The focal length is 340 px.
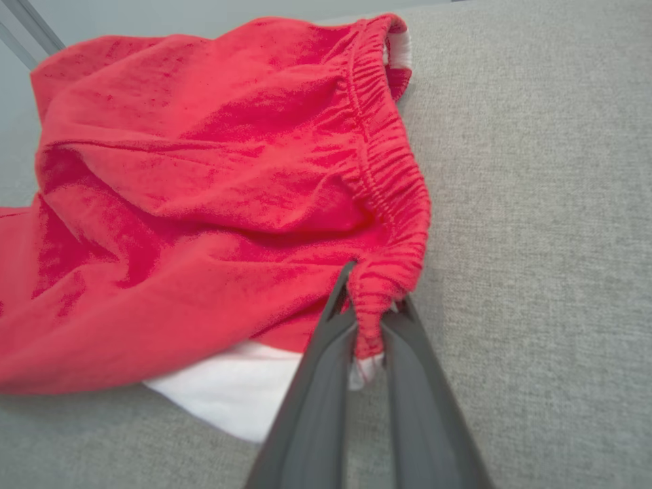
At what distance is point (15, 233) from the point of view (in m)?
0.204

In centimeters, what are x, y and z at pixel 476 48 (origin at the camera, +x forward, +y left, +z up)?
(22.1, -10.4, 13.6)

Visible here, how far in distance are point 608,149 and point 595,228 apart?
0.157 ft

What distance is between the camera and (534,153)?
151 mm

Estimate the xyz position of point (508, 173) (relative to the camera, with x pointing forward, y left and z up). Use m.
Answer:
(0.150, -0.086, 0.033)

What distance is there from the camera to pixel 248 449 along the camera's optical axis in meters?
0.127

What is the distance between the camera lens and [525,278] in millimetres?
122

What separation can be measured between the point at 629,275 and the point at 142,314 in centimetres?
18.0

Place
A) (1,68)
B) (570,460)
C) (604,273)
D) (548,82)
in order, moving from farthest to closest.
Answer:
(1,68)
(548,82)
(604,273)
(570,460)

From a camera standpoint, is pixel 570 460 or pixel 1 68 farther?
pixel 1 68

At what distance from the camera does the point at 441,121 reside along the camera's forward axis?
7.23 inches

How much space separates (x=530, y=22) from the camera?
0.228m

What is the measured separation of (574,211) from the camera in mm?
130

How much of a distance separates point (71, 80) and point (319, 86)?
0.133 meters

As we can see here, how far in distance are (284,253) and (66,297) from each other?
0.324ft

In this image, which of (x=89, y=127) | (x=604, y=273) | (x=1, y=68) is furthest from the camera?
(x=1, y=68)

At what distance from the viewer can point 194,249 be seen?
0.144 metres

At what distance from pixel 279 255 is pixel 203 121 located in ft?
0.261

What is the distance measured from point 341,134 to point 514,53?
143 millimetres

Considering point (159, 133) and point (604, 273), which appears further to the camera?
point (159, 133)

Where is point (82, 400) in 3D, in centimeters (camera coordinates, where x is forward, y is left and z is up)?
(16.5, 11.4, -7.3)

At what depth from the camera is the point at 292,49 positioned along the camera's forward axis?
202mm

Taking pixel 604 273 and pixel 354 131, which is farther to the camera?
pixel 354 131
